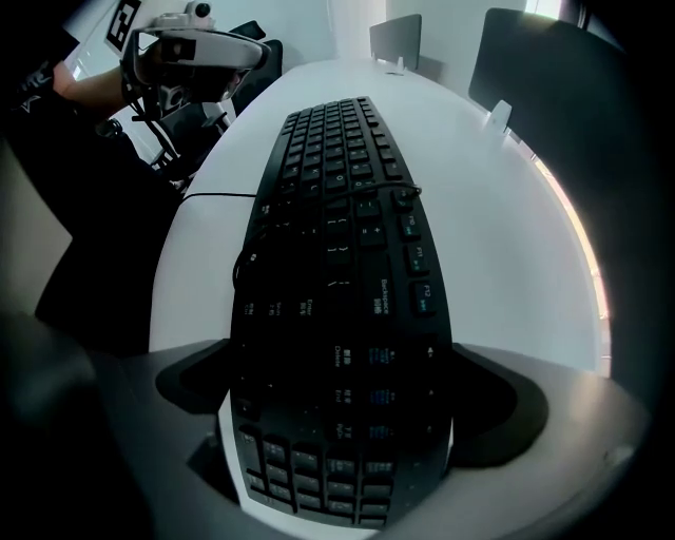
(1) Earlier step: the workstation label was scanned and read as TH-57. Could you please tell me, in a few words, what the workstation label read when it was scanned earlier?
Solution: It read TH-57
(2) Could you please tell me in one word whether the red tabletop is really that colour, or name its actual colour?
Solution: White
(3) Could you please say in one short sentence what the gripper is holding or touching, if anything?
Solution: The gripper's two pads appear to be touching the long edges of a black keyboard.
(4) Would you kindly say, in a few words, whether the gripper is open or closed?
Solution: Open, jaws apart
(5) Checking: how far is the keyboard at pixel (x=338, y=210) from my camera right now (cm)?
Solution: It's about 11.7 cm away.
